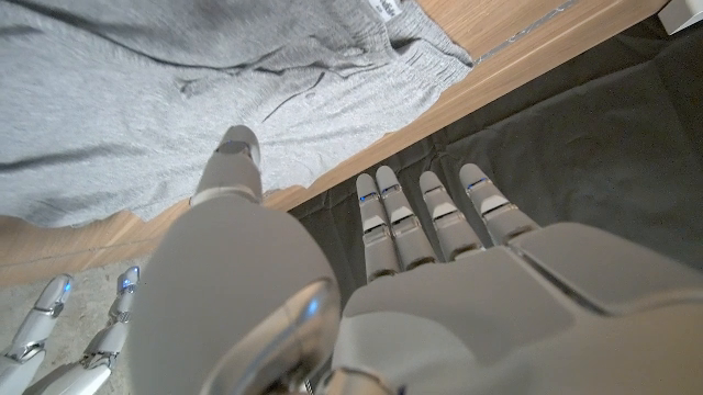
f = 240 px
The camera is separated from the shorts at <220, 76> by 0.208 metres.
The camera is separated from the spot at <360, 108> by 0.330 metres.
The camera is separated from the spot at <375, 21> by 0.198 metres.
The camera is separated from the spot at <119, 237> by 0.539 metres.
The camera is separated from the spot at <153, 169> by 0.299 metres.
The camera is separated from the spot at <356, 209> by 0.794 metres.
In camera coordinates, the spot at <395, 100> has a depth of 0.331 metres.
